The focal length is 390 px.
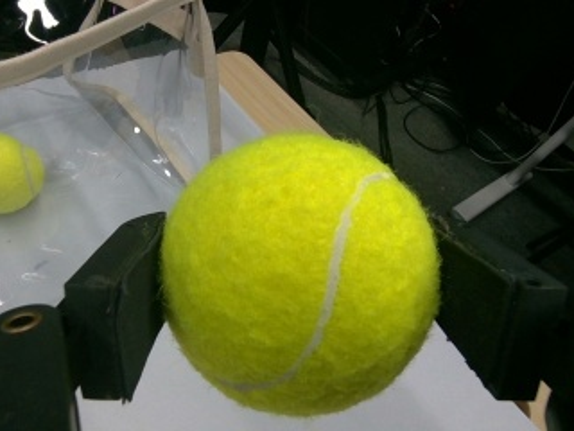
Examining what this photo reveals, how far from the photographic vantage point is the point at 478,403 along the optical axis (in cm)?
34.3

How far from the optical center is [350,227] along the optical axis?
0.236 feet

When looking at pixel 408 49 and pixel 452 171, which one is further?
pixel 408 49

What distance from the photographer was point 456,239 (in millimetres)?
86

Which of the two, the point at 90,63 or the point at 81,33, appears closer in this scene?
the point at 81,33

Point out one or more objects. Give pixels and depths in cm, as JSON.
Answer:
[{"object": "yellow tennis ball", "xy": [300, 273], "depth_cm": 7.0}]

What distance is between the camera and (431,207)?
1.40 m

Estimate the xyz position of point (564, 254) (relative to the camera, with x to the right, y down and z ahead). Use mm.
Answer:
(942, 132, 1386)

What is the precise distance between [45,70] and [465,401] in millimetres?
383

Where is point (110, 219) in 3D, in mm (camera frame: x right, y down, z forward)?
(-164, 4, 351)

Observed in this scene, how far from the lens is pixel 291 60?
145.0 cm

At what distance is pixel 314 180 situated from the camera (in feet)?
0.25

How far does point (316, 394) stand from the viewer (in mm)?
75

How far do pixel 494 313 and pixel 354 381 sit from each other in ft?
0.09

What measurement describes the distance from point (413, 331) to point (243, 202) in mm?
42

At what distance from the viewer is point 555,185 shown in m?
1.63

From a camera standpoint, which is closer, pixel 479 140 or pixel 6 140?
pixel 6 140
